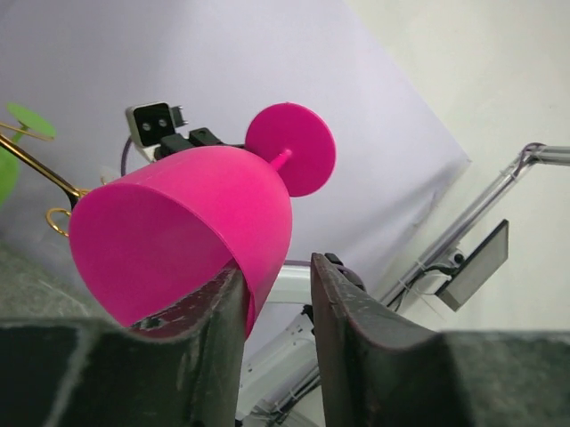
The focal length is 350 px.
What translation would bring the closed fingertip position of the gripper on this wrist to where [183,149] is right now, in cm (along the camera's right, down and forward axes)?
(-9.7, -8.2, 18.0)

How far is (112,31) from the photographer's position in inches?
27.40

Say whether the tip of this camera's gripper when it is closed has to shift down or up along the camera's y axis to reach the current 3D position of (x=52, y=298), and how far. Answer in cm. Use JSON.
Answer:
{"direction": "down", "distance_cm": 14.6}

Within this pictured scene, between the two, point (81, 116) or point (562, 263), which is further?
point (562, 263)

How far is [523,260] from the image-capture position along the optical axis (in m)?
1.067

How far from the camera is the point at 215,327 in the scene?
0.307 ft

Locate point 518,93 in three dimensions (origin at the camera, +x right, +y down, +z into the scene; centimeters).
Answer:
(63.8, -33.2, 93.7)

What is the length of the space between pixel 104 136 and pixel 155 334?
77.5 cm

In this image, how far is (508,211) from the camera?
101.0cm

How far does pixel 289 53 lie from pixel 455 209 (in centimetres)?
62.5

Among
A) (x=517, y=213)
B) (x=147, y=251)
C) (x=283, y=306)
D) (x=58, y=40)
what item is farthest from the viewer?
(x=517, y=213)

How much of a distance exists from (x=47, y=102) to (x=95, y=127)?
103 millimetres

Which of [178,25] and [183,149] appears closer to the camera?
[183,149]

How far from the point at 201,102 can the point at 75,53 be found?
0.864ft

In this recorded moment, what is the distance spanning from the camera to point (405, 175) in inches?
35.77

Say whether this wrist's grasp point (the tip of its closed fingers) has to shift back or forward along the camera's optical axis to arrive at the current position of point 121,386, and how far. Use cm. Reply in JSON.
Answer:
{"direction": "back", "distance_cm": 10.2}

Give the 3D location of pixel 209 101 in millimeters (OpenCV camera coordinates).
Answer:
(-162, -249, 757)

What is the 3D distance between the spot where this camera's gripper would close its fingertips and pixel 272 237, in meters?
0.011

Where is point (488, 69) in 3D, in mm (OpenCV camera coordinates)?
(540, -386, 911)

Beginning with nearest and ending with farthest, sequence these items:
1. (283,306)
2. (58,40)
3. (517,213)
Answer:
1. (58,40)
2. (283,306)
3. (517,213)

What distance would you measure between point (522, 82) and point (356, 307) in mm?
1107

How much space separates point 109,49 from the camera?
702mm

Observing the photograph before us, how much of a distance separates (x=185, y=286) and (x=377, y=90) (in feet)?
2.584

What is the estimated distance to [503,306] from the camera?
1.099 meters

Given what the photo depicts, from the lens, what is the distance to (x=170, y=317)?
0.295 ft

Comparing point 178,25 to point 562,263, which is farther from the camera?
point 562,263

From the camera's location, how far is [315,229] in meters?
0.893
